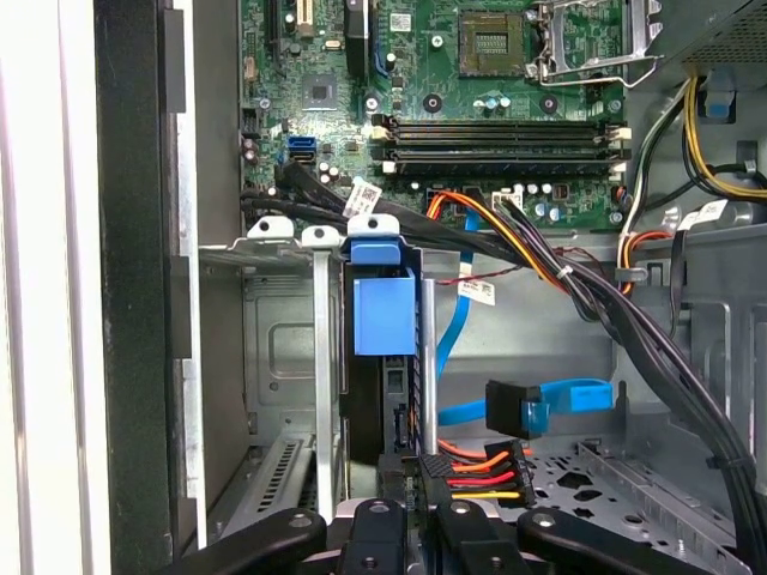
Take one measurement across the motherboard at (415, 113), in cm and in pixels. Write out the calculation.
Real size ≈ 24.5 cm
Edge pixels: (241, 111), (623, 116)
Size in the image = √((623 − 241)² + (116 − 111)²) = 382 px
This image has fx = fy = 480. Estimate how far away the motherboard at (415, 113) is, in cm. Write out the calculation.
Depth = focal length × real size ÷ size in the image = 480 × 24.5 ÷ 382 = 30.8 cm
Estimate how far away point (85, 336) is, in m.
0.316
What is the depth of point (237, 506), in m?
0.213
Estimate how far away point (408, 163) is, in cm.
27.4
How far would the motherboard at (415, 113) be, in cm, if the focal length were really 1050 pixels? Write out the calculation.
Depth = focal length × real size ÷ size in the image = 1050 × 24.5 ÷ 382 = 67.3 cm
